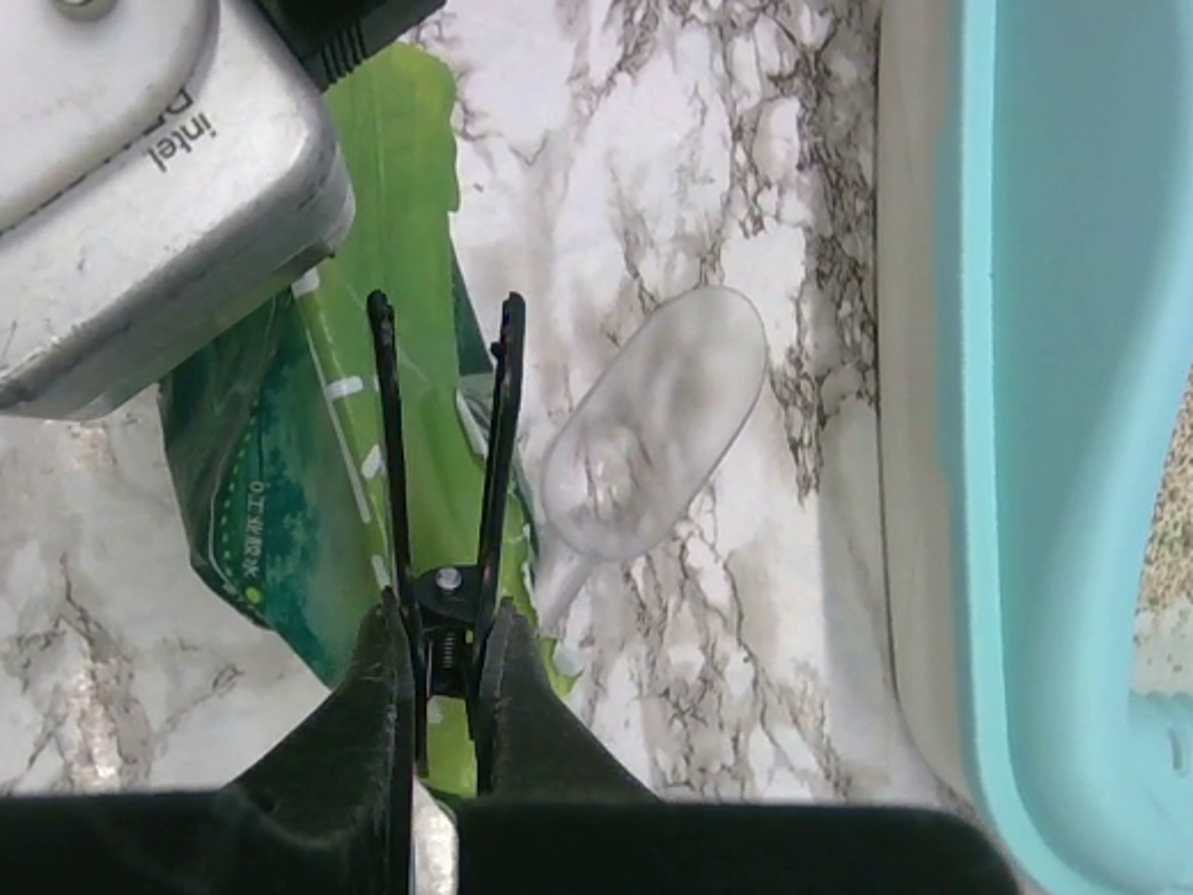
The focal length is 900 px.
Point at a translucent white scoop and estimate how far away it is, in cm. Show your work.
Location: (668, 407)
Edges: (574, 412), (693, 497)
Size in pixels = sqrt((693 - 574)**2 + (497 - 412)**2) = 146 px
True size ~ 6.6 cm
Depth = focal length * true size / size in pixels = 900 * 6.6 / 146 = 40.7 cm
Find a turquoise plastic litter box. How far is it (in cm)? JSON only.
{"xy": [1051, 157], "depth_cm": 29.9}
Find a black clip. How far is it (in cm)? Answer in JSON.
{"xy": [450, 604], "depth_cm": 13.5}
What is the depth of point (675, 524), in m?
0.40
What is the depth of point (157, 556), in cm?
36.1
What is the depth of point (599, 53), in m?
0.40
